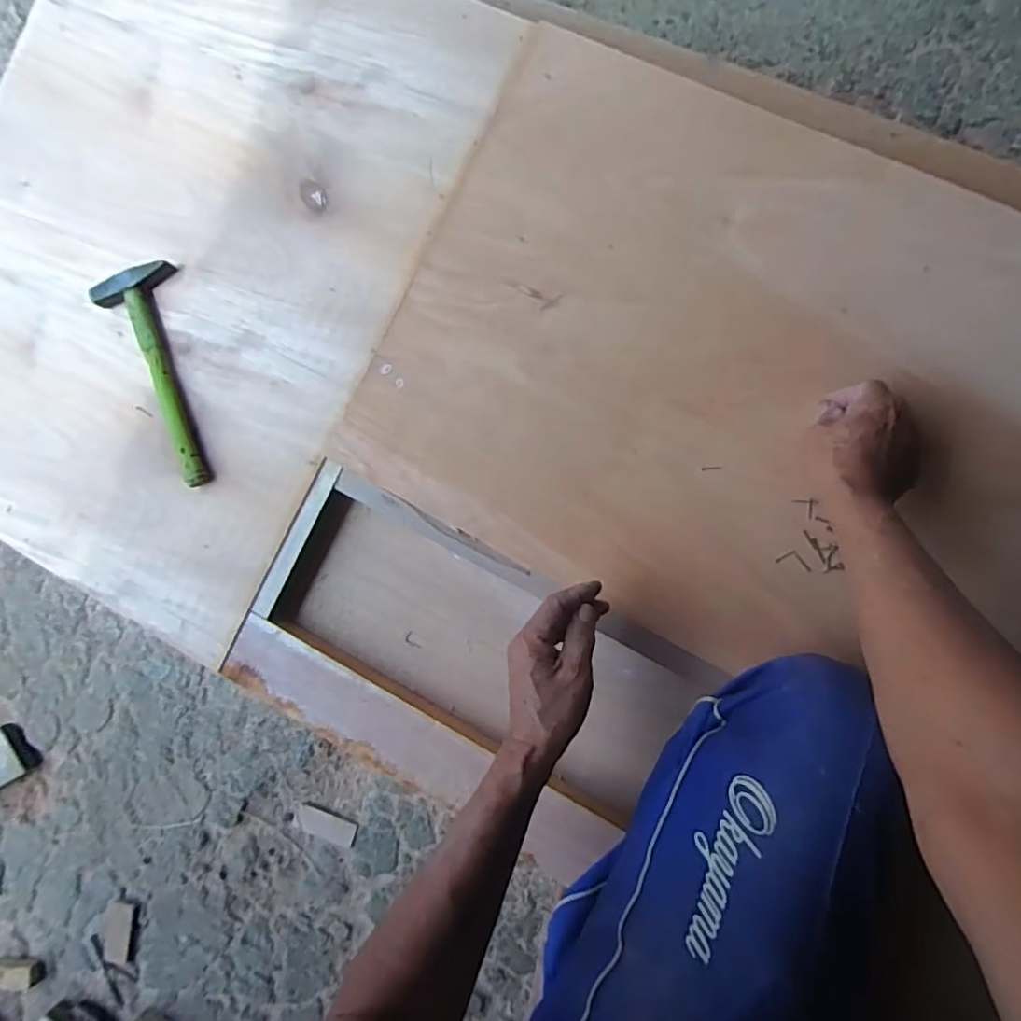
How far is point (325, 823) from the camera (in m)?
0.713
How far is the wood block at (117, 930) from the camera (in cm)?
74.8
